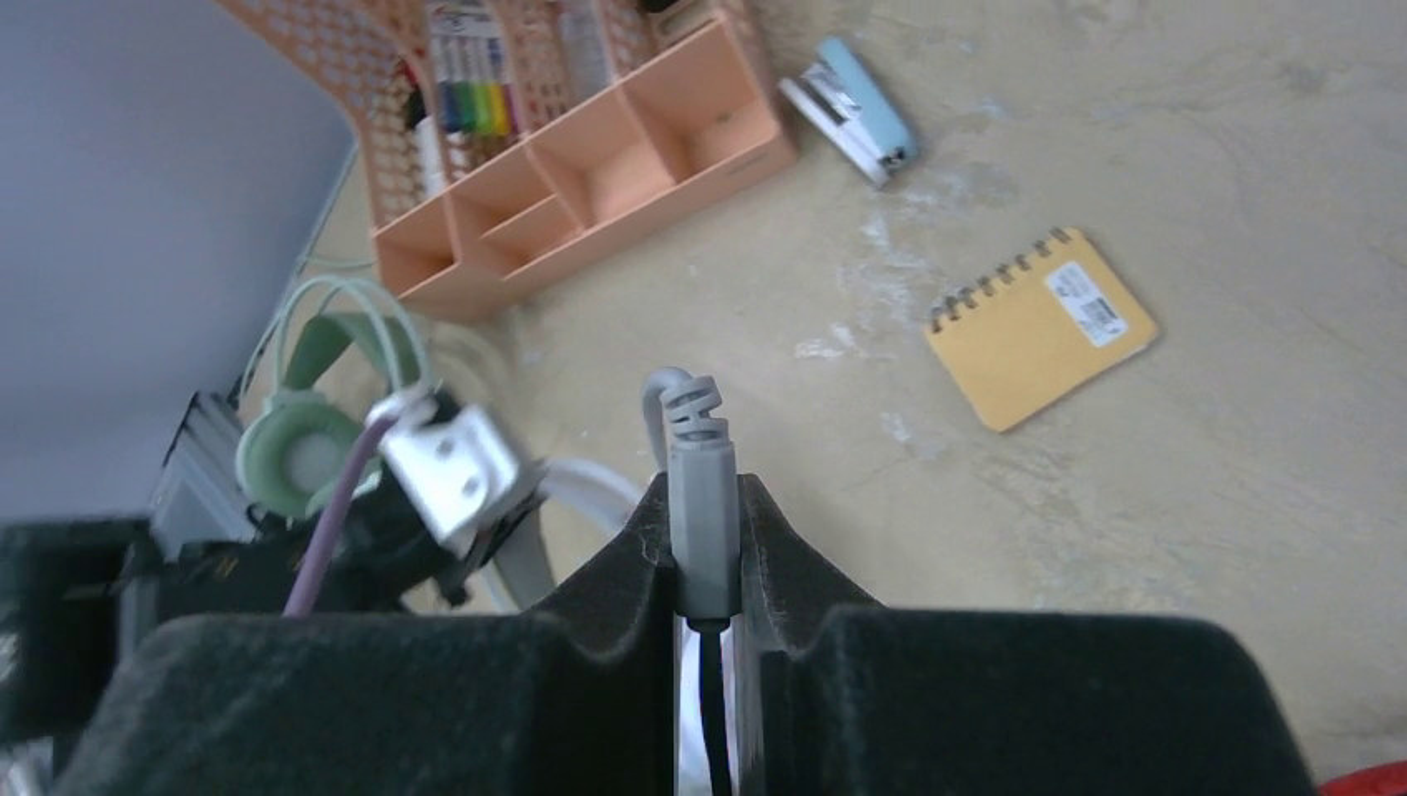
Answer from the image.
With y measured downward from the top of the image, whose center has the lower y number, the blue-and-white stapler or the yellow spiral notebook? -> the blue-and-white stapler
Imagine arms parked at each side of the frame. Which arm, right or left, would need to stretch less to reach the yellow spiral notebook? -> right
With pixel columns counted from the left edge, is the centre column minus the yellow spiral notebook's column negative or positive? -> negative
